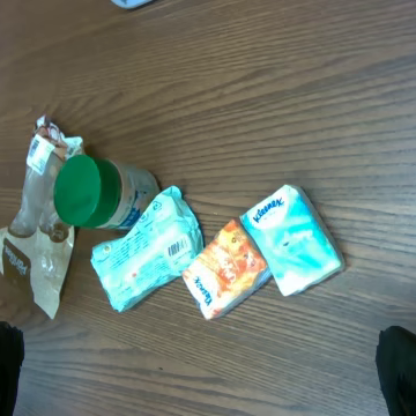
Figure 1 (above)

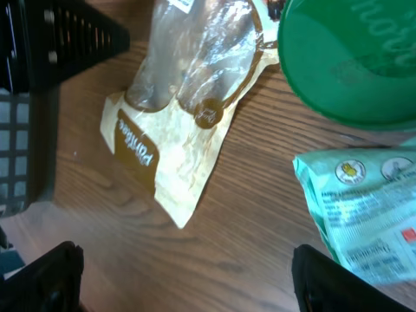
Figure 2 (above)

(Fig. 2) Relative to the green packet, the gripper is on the left.
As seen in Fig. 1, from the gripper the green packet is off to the left.
